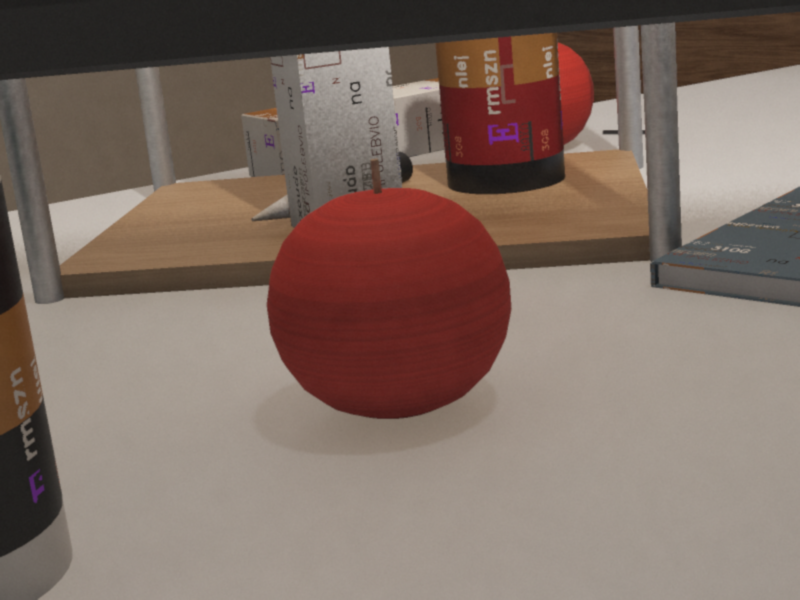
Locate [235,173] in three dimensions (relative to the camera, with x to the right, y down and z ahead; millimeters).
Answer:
(-105, -81, 805)

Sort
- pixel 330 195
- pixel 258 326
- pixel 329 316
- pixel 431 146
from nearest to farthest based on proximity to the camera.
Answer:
pixel 329 316, pixel 258 326, pixel 330 195, pixel 431 146

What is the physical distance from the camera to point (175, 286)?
0.551 metres

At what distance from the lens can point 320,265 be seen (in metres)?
0.358

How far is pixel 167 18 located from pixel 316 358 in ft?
0.634

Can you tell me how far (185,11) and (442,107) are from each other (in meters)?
0.465

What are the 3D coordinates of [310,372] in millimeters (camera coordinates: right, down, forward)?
(-26, 21, 367)

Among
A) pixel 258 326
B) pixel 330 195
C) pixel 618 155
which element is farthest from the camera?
pixel 618 155

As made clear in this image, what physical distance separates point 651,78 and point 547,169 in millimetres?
133

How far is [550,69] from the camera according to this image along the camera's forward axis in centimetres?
61.8

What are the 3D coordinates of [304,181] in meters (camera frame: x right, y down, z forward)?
(-0.043, -0.053, 0.566)

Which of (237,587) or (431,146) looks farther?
(431,146)

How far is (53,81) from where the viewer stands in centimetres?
397.0

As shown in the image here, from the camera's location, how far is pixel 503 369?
0.421 metres

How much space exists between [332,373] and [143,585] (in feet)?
0.283

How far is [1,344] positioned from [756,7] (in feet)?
0.623

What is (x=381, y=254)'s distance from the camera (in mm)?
354

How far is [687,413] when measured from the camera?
37.1cm

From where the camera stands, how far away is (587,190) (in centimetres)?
61.4

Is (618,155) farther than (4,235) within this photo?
Yes

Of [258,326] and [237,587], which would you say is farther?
[258,326]

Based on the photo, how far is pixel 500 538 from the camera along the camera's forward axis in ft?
1.014

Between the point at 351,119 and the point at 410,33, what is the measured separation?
0.387m
